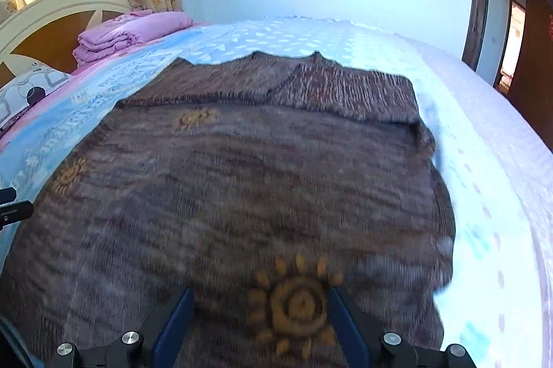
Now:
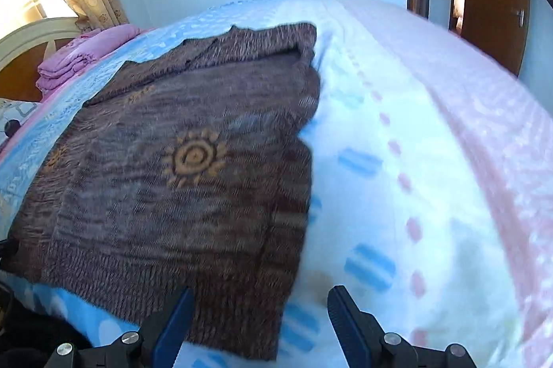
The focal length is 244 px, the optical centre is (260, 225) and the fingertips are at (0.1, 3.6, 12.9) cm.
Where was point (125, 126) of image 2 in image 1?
[179, 184]
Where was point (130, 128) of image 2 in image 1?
[187, 190]
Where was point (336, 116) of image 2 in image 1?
[468, 271]
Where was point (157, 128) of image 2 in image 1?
[232, 211]
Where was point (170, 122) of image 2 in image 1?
[254, 208]
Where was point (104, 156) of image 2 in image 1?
[144, 229]
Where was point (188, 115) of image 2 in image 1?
[284, 205]
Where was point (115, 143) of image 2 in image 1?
[161, 210]
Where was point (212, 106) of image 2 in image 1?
[321, 201]
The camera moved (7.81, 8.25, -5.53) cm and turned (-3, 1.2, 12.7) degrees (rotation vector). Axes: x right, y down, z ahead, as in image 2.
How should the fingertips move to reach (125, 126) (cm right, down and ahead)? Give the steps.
Match in image 1: (179, 184)
Lens distortion: too large to triangulate
Depth ≈ 22.4 cm
Right of the camera ≈ -14.9 cm
Down from the camera ≈ -11.0 cm
Offset = (right, down, depth) - fingertips = (-14.9, -11.0, 22.4) - (0.1, 3.6, 12.9) = (-15.0, -14.6, 9.5) cm
If I closed now, would that point be between the fingertips? no
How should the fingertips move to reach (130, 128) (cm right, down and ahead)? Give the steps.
Match in image 1: (187, 190)
Lens distortion: too large to triangulate
Depth ≈ 21.9 cm
Right of the camera ≈ -13.8 cm
Down from the camera ≈ -10.4 cm
Offset = (right, down, depth) - fingertips = (-13.8, -10.4, 21.9) - (0.1, 3.6, 12.9) = (-13.9, -14.0, 9.0) cm
If I closed now, would that point be between the fingertips? no
